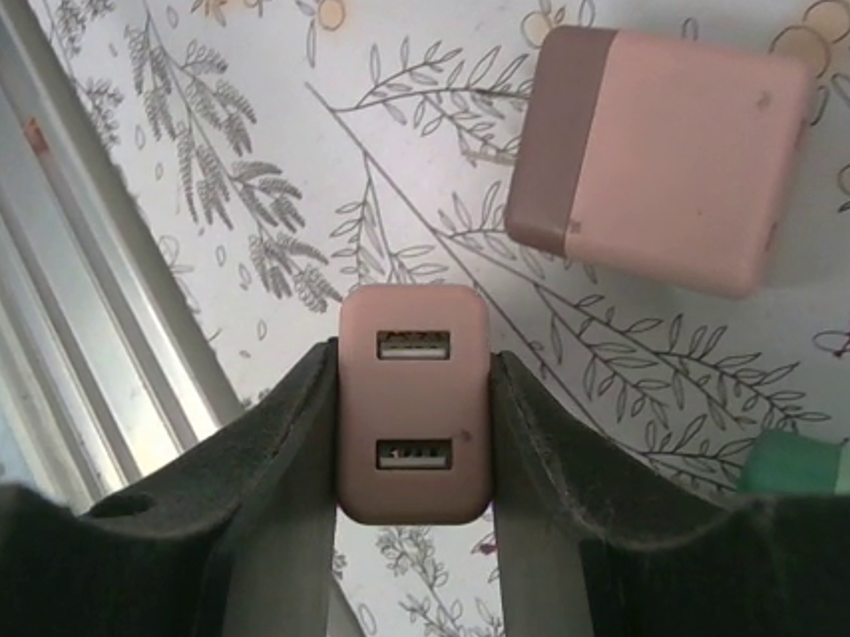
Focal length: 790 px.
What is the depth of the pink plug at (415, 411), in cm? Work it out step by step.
Physical size ~ 3.9 cm
Endpoints: (415, 285), (415, 524)
Apparent size = 524 - 285 = 239 px
Depth = focal length * physical size / apparent size = 790 * 3.9 / 239 = 12.9 cm
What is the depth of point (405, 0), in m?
0.185
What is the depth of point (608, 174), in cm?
13.4
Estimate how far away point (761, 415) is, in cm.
14.9
